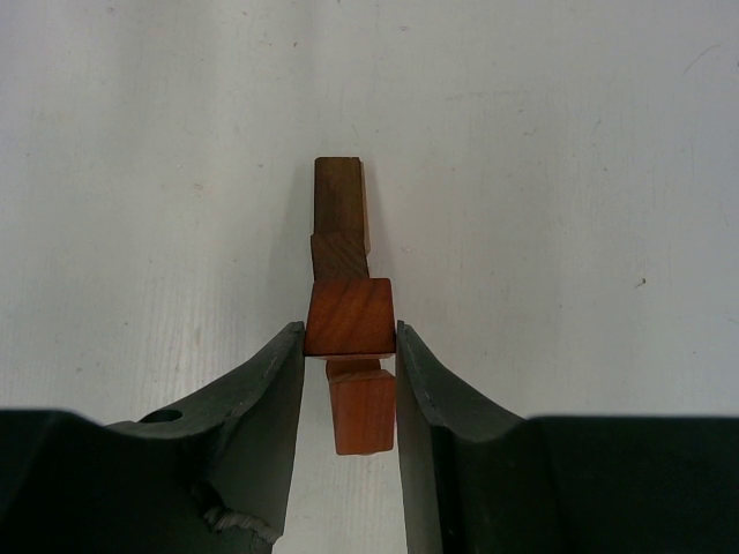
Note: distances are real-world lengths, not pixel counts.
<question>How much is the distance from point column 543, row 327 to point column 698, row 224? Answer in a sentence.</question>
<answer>The distance separating point column 543, row 327 and point column 698, row 224 is roughly 5.9 inches.</answer>
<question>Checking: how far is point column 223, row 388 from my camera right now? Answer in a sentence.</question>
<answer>Point column 223, row 388 appears at a camera distance of 3.5 inches.</answer>
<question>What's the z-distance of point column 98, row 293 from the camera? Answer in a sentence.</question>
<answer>As far as I can tell, point column 98, row 293 is 11.9 inches from the camera.</answer>
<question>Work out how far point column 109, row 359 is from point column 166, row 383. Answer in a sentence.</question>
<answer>The Euclidean distance from point column 109, row 359 to point column 166, row 383 measures 1.6 inches.</answer>
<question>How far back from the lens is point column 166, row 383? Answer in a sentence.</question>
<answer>The depth of point column 166, row 383 is 11.8 inches.</answer>
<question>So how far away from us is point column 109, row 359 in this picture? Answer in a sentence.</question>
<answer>The camera is separated from point column 109, row 359 by 11.7 inches.</answer>
